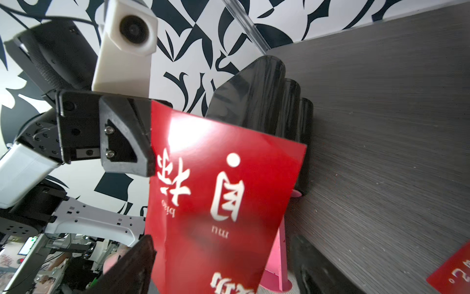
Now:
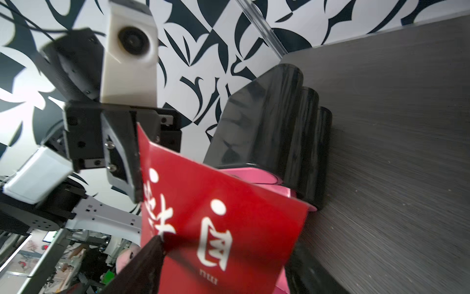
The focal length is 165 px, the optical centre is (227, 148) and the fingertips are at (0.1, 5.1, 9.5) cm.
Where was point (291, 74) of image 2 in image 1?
[273, 65]
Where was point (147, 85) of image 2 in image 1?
[143, 73]
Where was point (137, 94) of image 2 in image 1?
[132, 83]
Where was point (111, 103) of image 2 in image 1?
[104, 91]
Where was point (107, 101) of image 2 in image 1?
[100, 90]
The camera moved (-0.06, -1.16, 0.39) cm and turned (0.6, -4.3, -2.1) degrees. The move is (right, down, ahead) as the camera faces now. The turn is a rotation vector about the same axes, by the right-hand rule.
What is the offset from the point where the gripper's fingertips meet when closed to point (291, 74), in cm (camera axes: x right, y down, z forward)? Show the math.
Match in image 1: (273, 65)
Lens distortion: small
Without the rotation = (273, 65) rotated by (-0.6, 4.3, 2.1) degrees = (289, 67)
Parallax in y = 67 − 74 = -7 px, too small to triangulate
Estimated depth ≈ 27.3 cm
Right of the camera ≈ 10.6 cm
Down from the camera ≈ -11.4 cm
Offset = (right, down, depth) − fingertips = (10.6, -11.4, 27.3) − (0.1, 5.1, 9.5) = (10.5, -16.5, 17.8) cm
Would the fingertips close on that exact spot? no
